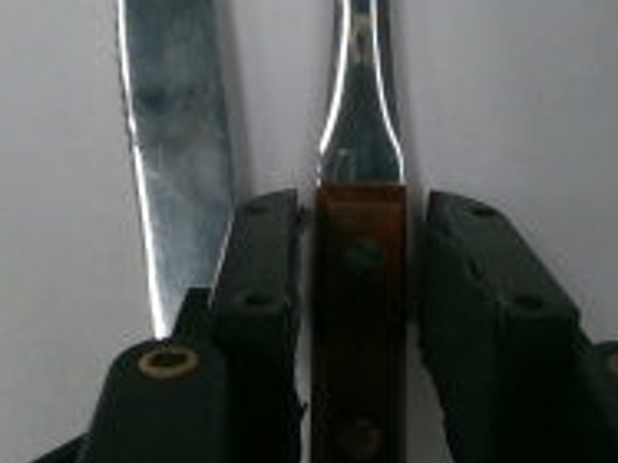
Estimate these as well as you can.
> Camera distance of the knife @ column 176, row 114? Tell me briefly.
Depth: 0.102 meters.
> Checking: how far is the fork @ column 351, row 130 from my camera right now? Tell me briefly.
0.096 meters from the camera.
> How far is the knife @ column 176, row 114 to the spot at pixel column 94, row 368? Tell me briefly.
Around 0.040 meters, point to point.
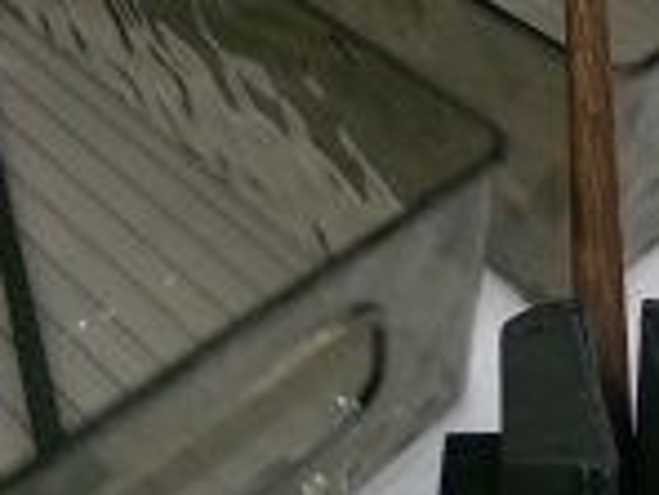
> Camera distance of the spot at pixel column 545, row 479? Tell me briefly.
Depth: 0.073 meters.
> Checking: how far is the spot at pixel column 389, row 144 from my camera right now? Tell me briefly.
0.204 meters from the camera.
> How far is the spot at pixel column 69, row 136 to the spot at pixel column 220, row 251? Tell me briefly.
Around 0.062 meters, point to point.
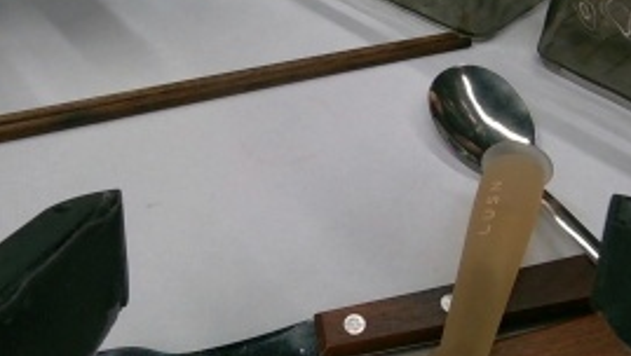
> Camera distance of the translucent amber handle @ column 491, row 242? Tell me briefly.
Depth: 0.135 meters.
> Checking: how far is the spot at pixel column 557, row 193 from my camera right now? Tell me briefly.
0.165 meters from the camera.
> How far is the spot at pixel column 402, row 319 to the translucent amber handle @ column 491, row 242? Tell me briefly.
Around 0.031 meters, point to point.
